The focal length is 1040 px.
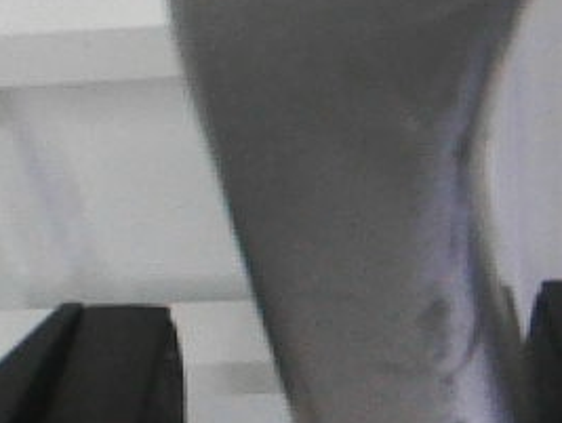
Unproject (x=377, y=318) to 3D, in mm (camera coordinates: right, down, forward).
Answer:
(8, 9, 87)

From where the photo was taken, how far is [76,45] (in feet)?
0.642

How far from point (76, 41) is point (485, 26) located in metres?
0.141

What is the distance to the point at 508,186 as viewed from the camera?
0.748ft

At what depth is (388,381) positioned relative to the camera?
3.60 inches

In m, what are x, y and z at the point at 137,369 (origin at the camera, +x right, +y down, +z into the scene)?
(-0.013, 0.014, 0.098)

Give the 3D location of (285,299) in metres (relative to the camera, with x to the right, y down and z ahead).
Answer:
(0.000, 0.007, 0.087)

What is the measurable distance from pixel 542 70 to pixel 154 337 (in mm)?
135

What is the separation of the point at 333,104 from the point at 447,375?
0.030 meters

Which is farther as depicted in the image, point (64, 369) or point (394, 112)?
point (64, 369)

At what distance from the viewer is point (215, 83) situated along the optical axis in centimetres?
7.3

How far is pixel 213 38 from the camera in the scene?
70 millimetres

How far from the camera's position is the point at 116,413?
0.302 ft

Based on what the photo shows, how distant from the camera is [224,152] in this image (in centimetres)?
7.7

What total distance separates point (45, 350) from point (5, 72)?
0.103m

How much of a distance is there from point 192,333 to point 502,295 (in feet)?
0.515

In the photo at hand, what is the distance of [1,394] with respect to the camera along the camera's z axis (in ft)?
0.300

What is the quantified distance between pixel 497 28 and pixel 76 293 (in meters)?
0.180

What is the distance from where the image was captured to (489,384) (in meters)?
0.092
